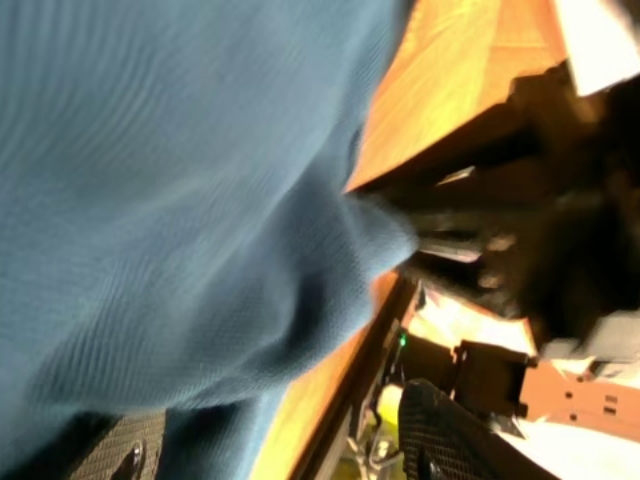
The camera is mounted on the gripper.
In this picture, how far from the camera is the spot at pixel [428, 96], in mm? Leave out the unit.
417
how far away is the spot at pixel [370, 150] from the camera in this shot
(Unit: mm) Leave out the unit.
294
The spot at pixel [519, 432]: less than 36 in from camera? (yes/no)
Yes
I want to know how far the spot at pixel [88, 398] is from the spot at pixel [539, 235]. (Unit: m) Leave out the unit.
0.124
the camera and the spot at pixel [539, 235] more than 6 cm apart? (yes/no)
Yes
